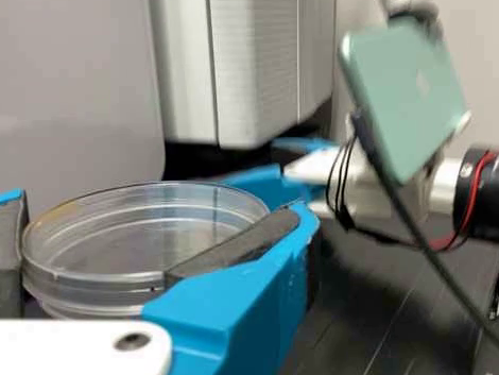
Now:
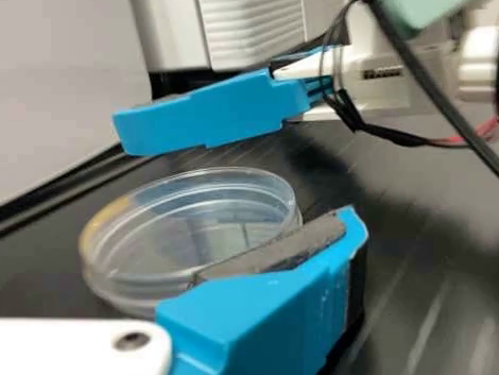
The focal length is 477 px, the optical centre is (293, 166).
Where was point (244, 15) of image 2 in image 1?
[253, 103]
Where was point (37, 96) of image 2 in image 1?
[79, 164]
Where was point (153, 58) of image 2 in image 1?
[168, 129]
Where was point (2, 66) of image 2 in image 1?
[57, 140]
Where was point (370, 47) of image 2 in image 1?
[363, 165]
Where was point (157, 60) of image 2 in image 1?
[172, 131]
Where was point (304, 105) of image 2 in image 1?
[308, 200]
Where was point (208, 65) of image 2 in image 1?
[216, 141]
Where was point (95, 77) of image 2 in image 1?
[124, 147]
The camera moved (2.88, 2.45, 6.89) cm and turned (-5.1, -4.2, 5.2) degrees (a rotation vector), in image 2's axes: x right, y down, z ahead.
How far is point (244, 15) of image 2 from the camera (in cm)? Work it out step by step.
Match in image 1: (253, 103)
Lens distortion: small
With the camera's turn undone = (253, 103) rotated by (5.1, 4.2, -5.2) degrees = (280, 62)
Parallax in y = 62 − 15 = 47 px
Pixels from centre = 62 − 166 = -104 px
Depth = (focal length × move down − pixels from centre × move ahead) ÷ parallax = (477 × 2.45 − (-104) × 6.89) ÷ 47 = (1168.65 − (-716.56)) ÷ 47 = 1885.21 ÷ 47 = 40.1 cm
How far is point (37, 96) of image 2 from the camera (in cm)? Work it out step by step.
Match in image 1: (79, 164)
Lens distortion: small
With the camera's turn undone = (79, 164) rotated by (5.1, 4.2, -5.2) degrees = (118, 140)
Parallax in x = 118 − 37 = 81 px
Pixels from centre = 118 − 293 = -175 px
Depth = (focal length × move right − pixels from centre × move ahead) ÷ parallax = (477 × 2.88 − (-175) × 6.89) ÷ 81 = (1373.76 − (-1205.75)) ÷ 81 = 2579.51 ÷ 81 = 31.8 cm
